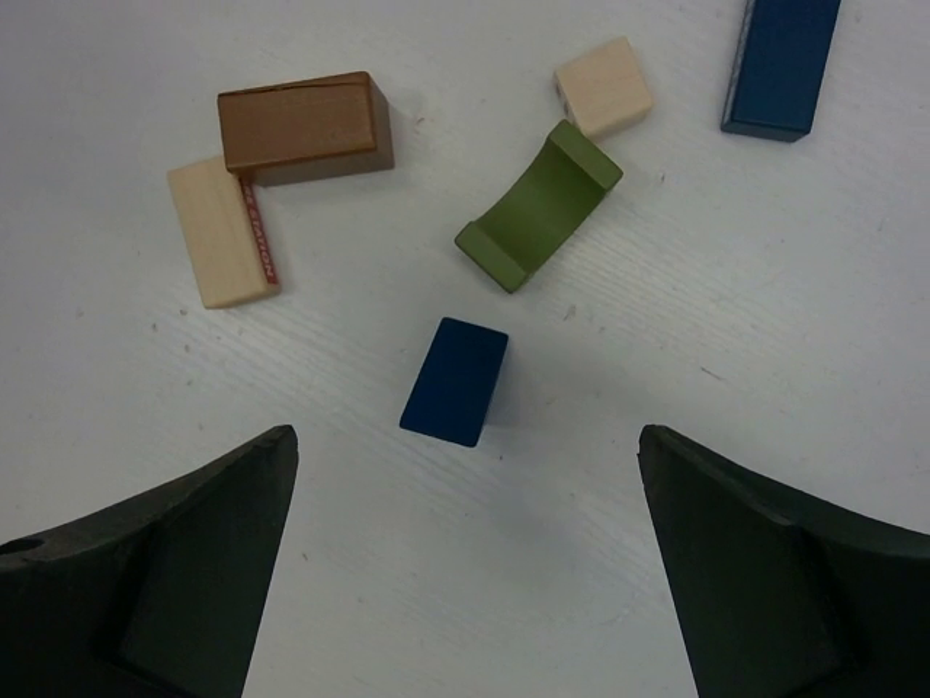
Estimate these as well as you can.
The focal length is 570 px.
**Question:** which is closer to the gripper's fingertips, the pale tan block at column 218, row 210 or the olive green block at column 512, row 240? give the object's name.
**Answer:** the olive green block

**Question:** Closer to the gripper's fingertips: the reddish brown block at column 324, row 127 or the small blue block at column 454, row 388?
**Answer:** the small blue block

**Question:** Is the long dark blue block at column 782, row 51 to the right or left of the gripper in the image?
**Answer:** right

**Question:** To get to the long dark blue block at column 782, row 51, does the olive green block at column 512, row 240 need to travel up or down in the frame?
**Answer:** up

